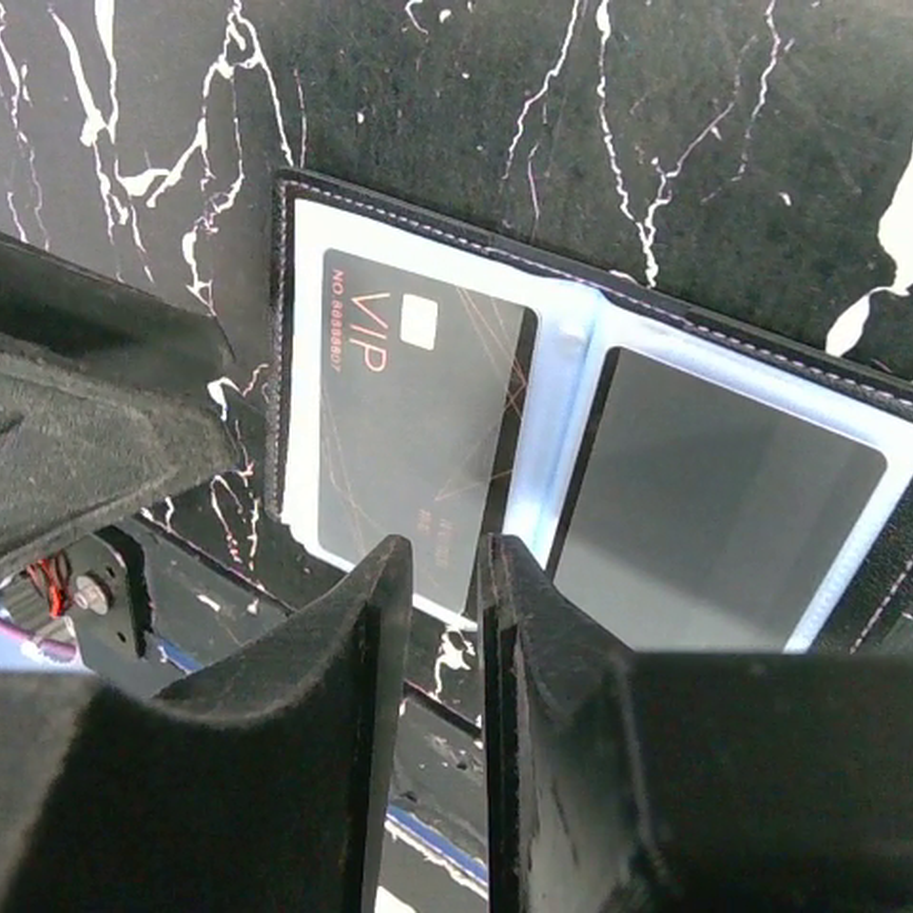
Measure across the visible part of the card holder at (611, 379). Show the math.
Real size ≈ 15.5 cm
Edges: (276, 361), (911, 580)
Size in pixels = √((911 − 276)² + (580 − 361)²) = 672 px
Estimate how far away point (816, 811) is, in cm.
3.1
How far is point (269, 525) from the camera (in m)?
0.25
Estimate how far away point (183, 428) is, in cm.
13.4
